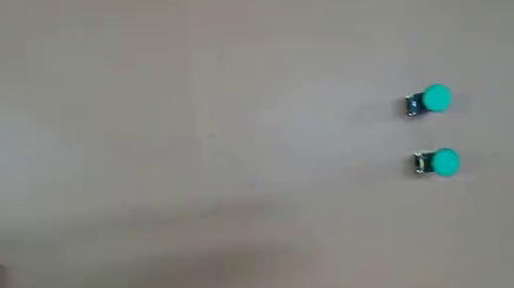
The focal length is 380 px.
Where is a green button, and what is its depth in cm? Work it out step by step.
Position in the image: (447, 161)
Edges: (431, 162), (460, 162)
Size in the image = 460 - 431 = 29 px
True size: about 3.9 cm
Depth = focal length * true size / size in the image = 380 * 3.9 / 29 = 51.1 cm
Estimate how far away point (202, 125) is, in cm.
59.6
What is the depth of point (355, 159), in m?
0.597
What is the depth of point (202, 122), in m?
0.596
